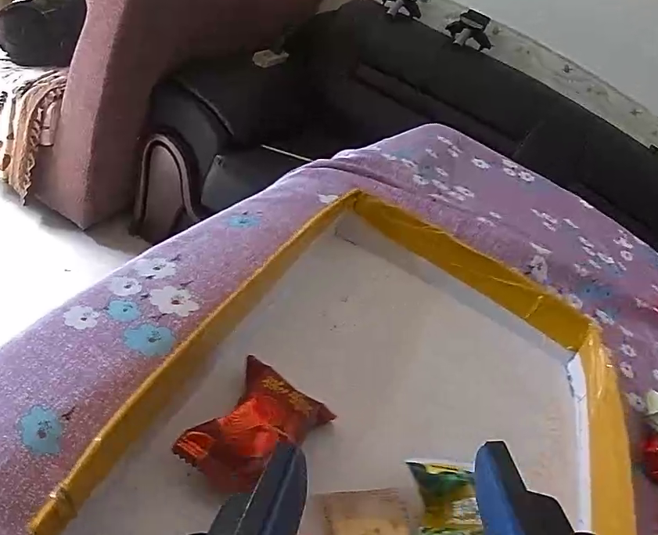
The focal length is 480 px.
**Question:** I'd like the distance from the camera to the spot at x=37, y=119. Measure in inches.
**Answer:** 50.0 in

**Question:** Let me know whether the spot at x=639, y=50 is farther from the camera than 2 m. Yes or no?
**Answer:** no

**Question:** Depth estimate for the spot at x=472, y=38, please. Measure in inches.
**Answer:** 61.2 in

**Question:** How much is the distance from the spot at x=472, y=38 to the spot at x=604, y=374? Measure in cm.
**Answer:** 158.4 cm

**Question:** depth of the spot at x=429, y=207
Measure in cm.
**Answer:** 45.5 cm

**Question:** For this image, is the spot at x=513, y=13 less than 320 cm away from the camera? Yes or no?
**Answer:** yes

